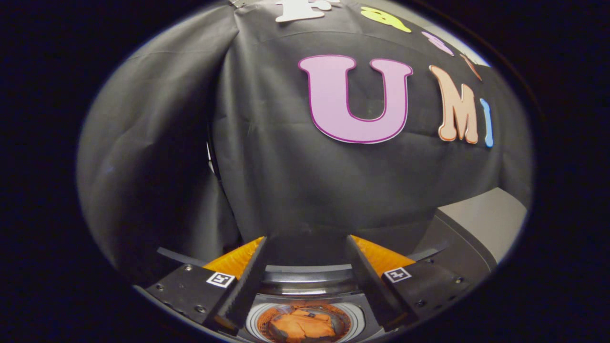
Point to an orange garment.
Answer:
[302,326]

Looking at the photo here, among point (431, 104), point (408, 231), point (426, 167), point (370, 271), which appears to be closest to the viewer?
point (370, 271)

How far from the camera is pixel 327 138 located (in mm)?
288

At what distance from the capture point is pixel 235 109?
10.40 inches

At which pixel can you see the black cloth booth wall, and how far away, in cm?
(305, 181), 32.2 cm

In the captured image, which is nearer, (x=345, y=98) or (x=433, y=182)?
(x=345, y=98)

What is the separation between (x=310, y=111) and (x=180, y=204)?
34.7 centimetres

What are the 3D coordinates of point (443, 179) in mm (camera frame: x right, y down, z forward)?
(367, 5, 308)

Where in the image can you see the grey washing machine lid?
(481,224)

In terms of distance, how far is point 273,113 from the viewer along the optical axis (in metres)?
0.273

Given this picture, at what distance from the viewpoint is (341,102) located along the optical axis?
25.5 centimetres

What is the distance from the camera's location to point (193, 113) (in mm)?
225

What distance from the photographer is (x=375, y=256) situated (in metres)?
0.100

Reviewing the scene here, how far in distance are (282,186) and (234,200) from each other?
12.1cm

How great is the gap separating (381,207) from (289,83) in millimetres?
371

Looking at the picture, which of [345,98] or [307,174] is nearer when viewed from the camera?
[345,98]

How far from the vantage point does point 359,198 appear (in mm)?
334

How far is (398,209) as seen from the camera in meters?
0.343

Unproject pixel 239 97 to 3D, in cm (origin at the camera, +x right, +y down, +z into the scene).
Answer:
(-14.1, -18.6, 25.5)

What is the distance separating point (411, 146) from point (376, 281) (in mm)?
318
